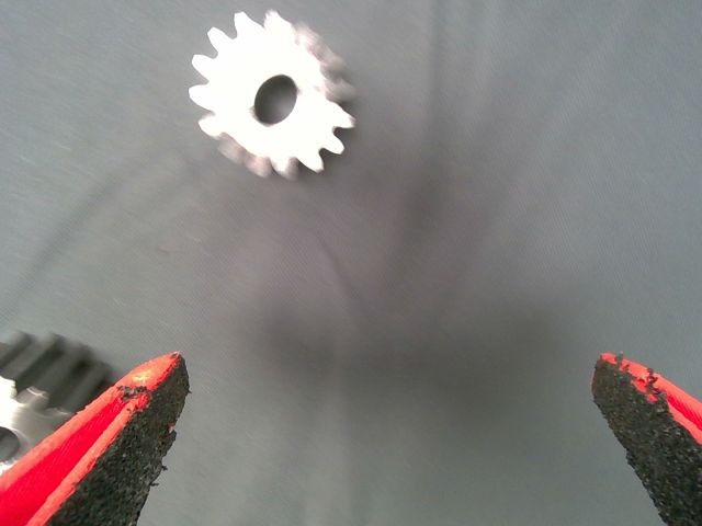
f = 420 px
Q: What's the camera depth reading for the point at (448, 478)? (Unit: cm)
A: 19.6 cm
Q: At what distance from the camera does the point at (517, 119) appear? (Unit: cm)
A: 15.1 cm
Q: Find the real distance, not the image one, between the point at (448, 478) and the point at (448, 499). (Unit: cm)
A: 1.1 cm
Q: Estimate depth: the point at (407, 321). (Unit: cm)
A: 17.5 cm
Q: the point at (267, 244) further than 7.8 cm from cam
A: yes
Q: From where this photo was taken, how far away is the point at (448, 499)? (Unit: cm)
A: 19.8 cm
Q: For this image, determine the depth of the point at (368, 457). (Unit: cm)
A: 19.0 cm
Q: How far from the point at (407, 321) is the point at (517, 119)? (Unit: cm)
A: 8.8 cm
